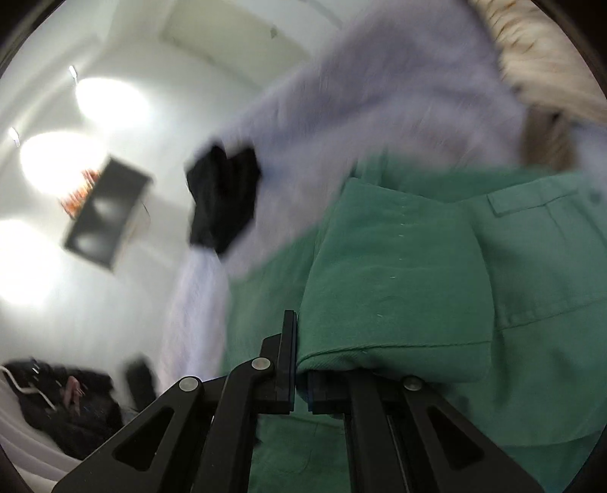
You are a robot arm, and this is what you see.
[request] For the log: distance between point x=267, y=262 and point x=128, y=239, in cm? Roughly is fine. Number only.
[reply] 126
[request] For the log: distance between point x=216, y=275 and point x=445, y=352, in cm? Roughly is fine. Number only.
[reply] 55
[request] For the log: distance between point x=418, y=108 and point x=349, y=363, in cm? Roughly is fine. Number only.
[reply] 37
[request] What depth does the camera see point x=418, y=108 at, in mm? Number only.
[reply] 272
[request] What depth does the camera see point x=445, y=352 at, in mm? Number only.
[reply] 71
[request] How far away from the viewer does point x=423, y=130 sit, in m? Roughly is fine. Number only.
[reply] 0.26
